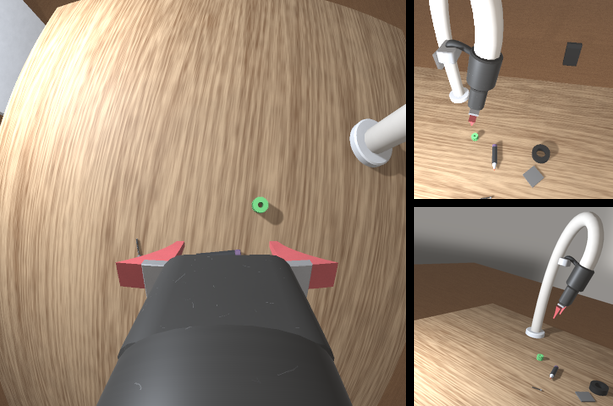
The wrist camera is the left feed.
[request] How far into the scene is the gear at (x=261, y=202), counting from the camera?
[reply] The photo places the gear at (x=261, y=202) at a depth of 354 mm.
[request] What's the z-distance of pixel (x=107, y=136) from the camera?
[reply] The camera is separated from pixel (x=107, y=136) by 407 mm.
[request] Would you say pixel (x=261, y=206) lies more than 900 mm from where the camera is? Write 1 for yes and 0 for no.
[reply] 0
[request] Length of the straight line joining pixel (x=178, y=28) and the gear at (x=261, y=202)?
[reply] The straight-line distance between pixel (x=178, y=28) and the gear at (x=261, y=202) is 408 mm.
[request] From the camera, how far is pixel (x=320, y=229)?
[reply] Seen from the camera, pixel (x=320, y=229) lies at a depth of 353 mm.
